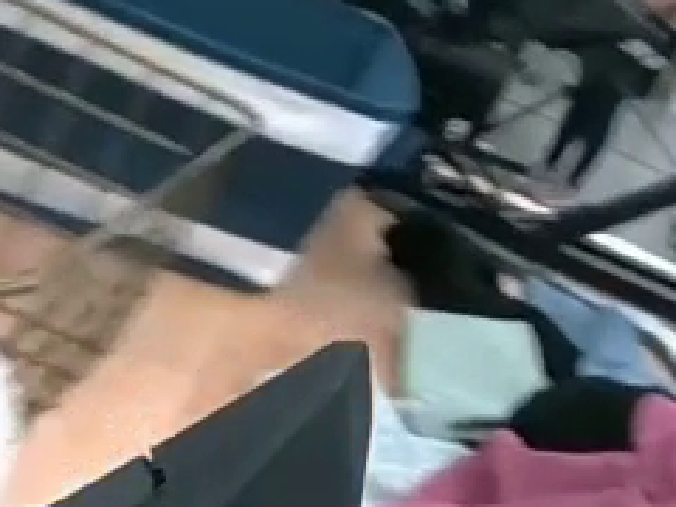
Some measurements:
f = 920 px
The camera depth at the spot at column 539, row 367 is 53.5 centimeters.
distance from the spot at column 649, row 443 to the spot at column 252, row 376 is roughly 20.8 centimeters
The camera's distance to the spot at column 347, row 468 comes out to 9.8 centimeters.
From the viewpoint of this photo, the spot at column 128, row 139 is 48.6 centimeters away.
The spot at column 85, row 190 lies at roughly 50.9 centimeters from the camera.
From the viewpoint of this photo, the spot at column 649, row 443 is 33.2 centimeters away.
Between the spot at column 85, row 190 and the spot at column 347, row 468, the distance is 43.4 centimeters.
